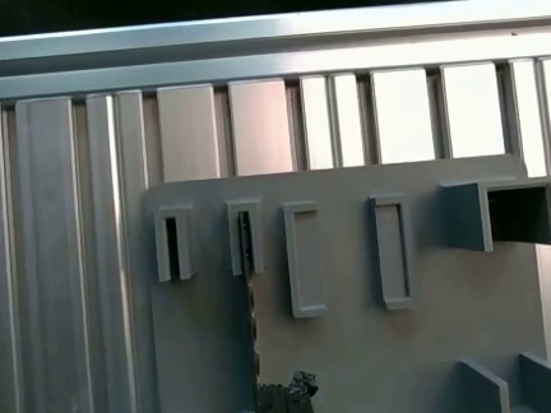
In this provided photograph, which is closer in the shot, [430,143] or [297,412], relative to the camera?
[297,412]

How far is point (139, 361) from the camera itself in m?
0.271

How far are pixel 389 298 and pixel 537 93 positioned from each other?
145mm

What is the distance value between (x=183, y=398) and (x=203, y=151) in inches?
5.21

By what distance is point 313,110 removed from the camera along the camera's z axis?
11.03 inches

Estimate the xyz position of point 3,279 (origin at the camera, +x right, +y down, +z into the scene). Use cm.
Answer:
(-14.8, 4.0, 26.6)

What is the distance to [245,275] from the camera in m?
0.256

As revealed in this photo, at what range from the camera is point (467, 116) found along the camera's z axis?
0.287 m

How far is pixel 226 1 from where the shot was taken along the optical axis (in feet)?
3.495

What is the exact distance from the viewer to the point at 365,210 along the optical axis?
27.4cm

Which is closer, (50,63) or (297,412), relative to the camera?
(297,412)

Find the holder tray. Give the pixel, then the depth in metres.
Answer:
(425, 309), 0.278 metres

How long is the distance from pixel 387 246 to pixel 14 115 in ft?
0.706

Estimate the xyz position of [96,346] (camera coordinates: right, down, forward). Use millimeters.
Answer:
(-97, 75, 269)

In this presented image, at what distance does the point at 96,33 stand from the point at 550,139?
0.858 feet

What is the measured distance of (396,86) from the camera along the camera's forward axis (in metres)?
0.284

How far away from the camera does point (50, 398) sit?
268 mm

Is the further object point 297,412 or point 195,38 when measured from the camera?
point 195,38
